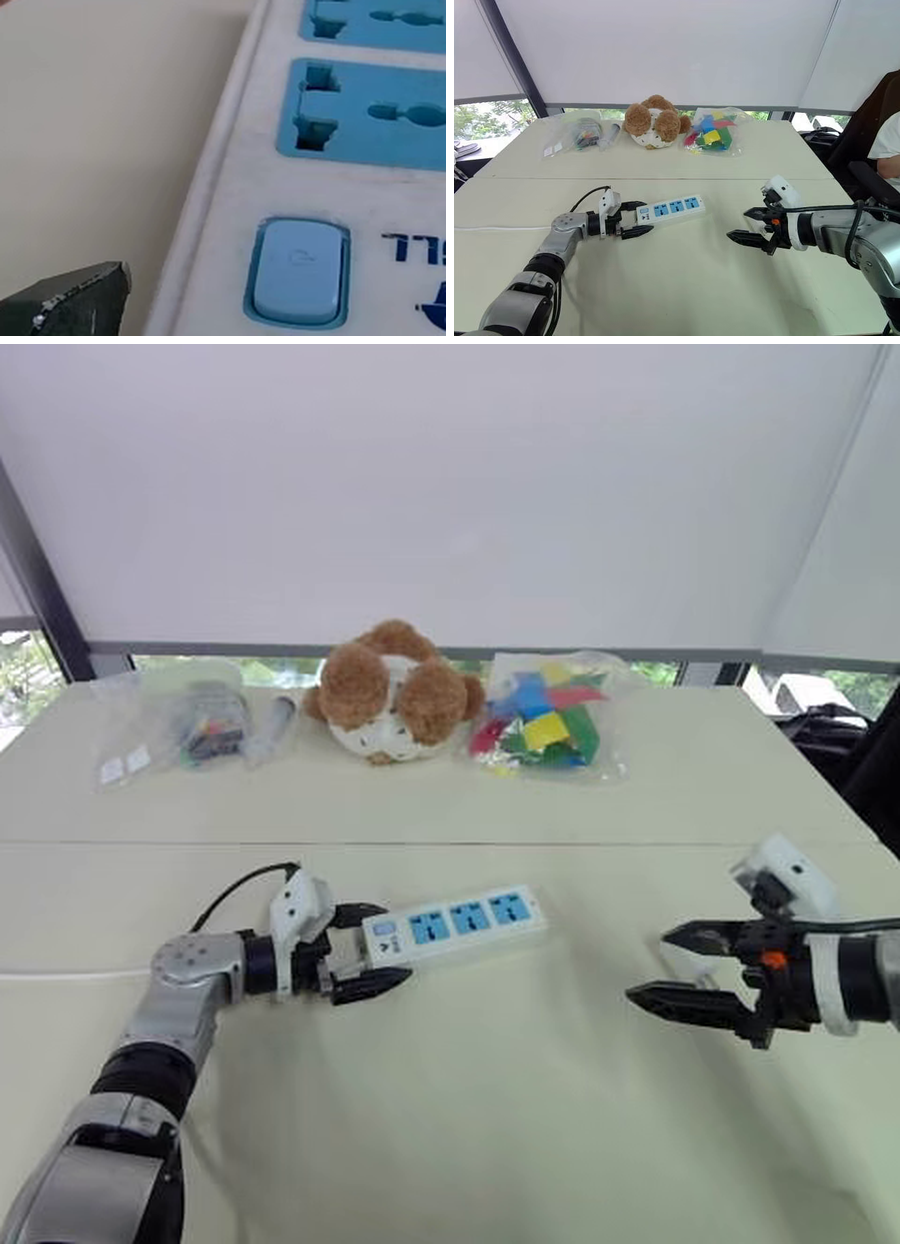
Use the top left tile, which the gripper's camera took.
**What's the distance from my viewpoint to the surface at [297, 148]?
A: 8.7 in
B: 4.0 in**
B

**Calculate the distance from the surface at [334, 211] to the surface at [434, 283].
A: 1.5 in
B: 0.7 in
C: 0.3 in**
B

**From the camera, how far is the surface at [232, 272]?
A: 3.2 in
B: 2.2 in**
A

**Give me the depth of the surface at [434, 283].
A: 3.1 in
B: 1.8 in**
A

**Camera-to-surface at [253, 226] range?
A: 7.5 in
B: 3.5 in
C: 16.3 in
D: 35.5 in**
B

**Depth estimate for the surface at [284, 321], please.
A: 6.3 in
B: 9.2 in
C: 4.3 in
D: 3.0 in**
D

